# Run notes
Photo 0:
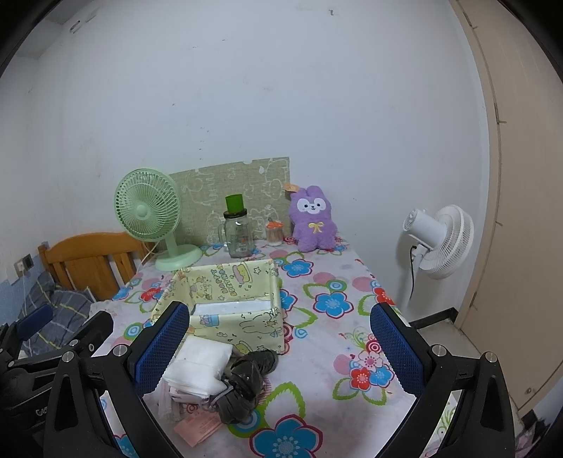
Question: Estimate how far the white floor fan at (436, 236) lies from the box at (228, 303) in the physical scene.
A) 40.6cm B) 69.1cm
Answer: B

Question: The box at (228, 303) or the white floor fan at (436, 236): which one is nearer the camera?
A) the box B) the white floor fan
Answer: A

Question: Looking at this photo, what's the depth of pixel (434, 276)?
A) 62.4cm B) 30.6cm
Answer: A

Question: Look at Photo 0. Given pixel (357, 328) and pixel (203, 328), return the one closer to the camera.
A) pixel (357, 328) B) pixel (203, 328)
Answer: B

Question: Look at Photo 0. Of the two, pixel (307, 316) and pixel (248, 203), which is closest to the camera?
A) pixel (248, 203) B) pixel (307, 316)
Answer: B

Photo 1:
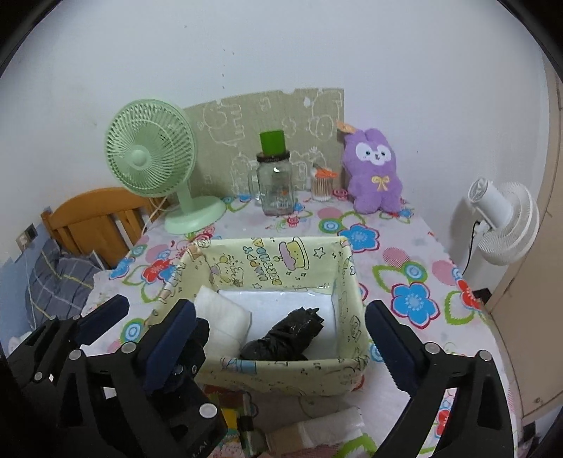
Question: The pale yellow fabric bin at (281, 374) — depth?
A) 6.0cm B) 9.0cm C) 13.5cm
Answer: C

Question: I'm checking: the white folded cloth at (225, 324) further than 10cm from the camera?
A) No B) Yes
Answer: B

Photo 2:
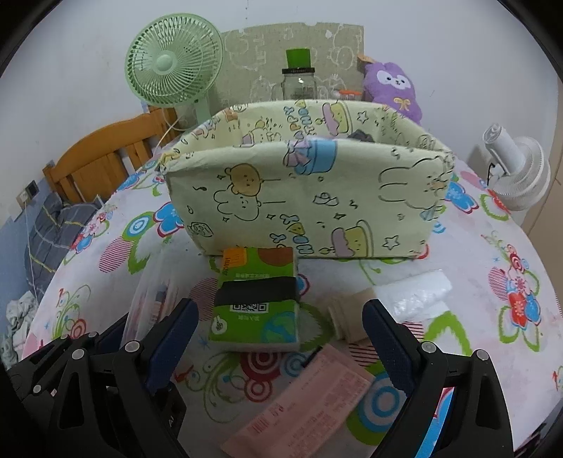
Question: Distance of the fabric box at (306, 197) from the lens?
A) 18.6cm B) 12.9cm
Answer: B

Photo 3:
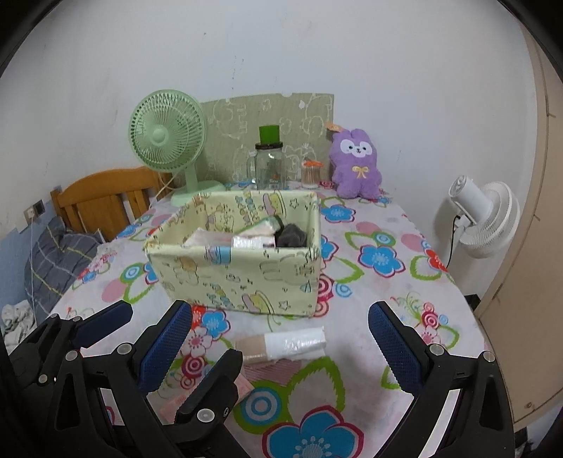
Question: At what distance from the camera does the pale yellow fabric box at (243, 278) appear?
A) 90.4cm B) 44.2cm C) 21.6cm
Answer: C

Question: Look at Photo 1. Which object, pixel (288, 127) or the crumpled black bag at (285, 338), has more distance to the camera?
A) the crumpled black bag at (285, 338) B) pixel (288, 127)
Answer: B

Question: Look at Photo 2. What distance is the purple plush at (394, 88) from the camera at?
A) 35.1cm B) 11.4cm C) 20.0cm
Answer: A

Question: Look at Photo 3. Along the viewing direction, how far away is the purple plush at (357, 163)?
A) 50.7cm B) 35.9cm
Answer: A

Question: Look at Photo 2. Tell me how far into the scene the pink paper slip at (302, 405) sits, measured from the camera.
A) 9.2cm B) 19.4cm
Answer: A

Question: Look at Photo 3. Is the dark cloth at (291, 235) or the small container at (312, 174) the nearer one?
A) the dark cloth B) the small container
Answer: A

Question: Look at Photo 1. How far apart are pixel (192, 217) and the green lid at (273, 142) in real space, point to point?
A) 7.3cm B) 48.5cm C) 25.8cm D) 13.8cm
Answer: C

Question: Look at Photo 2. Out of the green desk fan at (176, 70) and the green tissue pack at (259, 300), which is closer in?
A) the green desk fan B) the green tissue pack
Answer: B

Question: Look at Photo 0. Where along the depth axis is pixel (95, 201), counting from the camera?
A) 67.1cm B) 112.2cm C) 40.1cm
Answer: A

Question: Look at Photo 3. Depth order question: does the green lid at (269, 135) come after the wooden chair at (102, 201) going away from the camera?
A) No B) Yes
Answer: A

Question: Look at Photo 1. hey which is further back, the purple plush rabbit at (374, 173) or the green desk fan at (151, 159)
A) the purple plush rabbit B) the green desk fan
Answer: A

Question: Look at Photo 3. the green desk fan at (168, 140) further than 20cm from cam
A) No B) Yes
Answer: B

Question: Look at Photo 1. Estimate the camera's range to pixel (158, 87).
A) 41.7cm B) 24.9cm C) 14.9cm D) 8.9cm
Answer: A

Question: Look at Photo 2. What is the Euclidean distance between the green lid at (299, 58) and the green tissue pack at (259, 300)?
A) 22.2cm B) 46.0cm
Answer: B

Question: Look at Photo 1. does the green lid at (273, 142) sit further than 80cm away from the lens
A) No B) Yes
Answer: A

